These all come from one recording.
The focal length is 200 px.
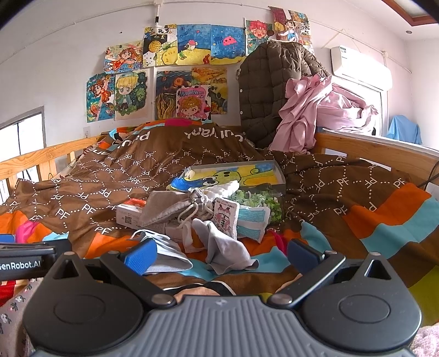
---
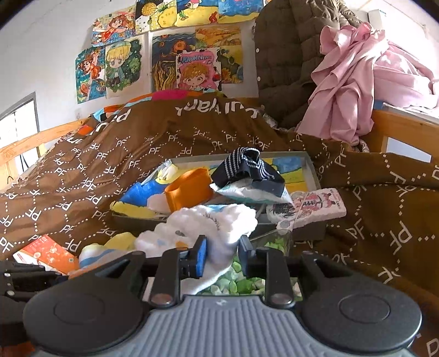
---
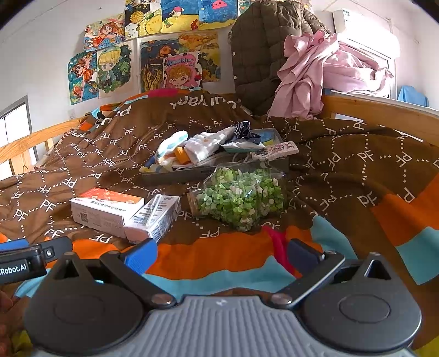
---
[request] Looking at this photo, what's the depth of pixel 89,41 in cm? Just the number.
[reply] 89.3
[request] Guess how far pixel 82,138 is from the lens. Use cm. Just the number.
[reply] 76.3
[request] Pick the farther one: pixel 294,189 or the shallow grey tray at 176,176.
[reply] shallow grey tray at 176,176
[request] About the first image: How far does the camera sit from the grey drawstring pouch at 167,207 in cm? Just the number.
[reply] 39.6
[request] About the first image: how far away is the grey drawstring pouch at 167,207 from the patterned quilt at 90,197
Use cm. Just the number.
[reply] 28.6
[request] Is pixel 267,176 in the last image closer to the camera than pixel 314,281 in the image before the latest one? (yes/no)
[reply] no
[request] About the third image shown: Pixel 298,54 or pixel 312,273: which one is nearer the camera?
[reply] pixel 312,273
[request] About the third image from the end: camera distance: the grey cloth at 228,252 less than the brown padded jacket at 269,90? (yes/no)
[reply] yes
